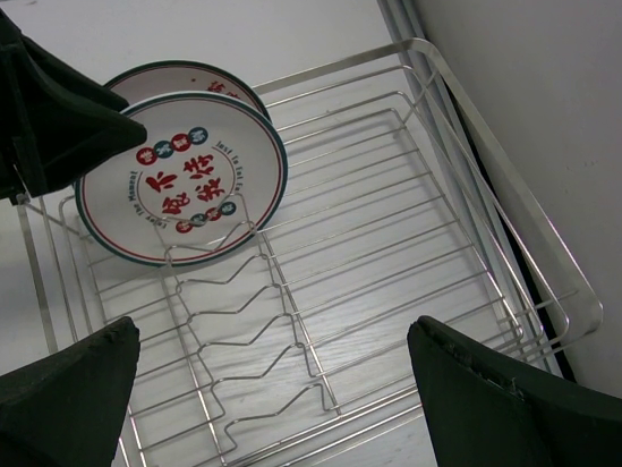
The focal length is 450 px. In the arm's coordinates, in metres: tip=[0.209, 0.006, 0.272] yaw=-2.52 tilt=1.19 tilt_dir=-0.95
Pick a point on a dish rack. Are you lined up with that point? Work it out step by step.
Dish rack: at (275, 363)
Going straight down, the gripper lands at: (272, 386)
Offset right in the image: about 0.003 m
Offset up in the image: about 0.021 m
Image right, in the arm's axes = (cos(yaw), sin(yaw)) = (cos(-2.52), sin(-2.52)) = (-0.813, -0.582)
Image up, in the arm's axes = (-sin(yaw), cos(yaw)) = (0.582, -0.813)
Move = offset right * image right + offset up * image up = 0.003 * (-0.813, -0.582) + 0.021 * (0.582, -0.813) = (0.010, -0.019) m
Target = tip + move = (0.209, 0.006) + (0.010, -0.019) = (0.219, -0.013) m
Length of the move = sqrt(0.010^2 + (-0.019)^2) = 0.021 m
Lined up (within 0.02 m)? 0.021 >= 0.02, so no
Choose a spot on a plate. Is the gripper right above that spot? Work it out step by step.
Plate: at (175, 201)
Going straight down, the gripper lands at: (272, 386)
Offset right in the image: about -0.083 m
Offset up in the image: about 0.150 m
Image right, in the arm's axes = (cos(yaw), sin(yaw)) = (cos(-2.52), sin(-2.52)) = (-0.813, -0.582)
Image up, in the arm's axes = (-sin(yaw), cos(yaw)) = (0.582, -0.813)
Move = offset right * image right + offset up * image up = -0.083 * (-0.813, -0.582) + 0.150 * (0.582, -0.813) = (0.155, -0.074) m
Target = tip + move = (0.209, 0.006) + (0.155, -0.074) = (0.364, -0.068) m
Length of the move = sqrt(0.155^2 + (-0.074)^2) = 0.172 m
Lined up (within 0.02 m)? 0.172 >= 0.02, so no
